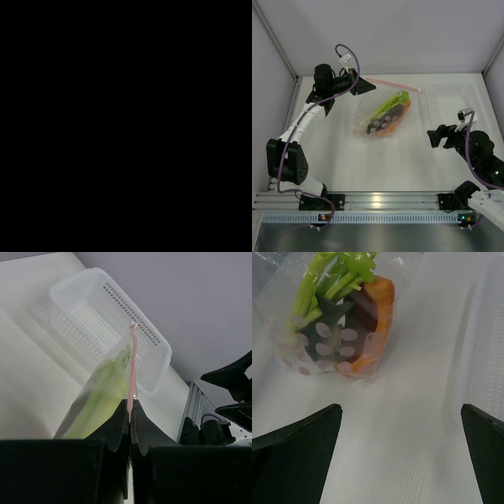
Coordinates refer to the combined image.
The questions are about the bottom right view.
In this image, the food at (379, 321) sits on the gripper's left.
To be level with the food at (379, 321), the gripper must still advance 19.7 centimeters.
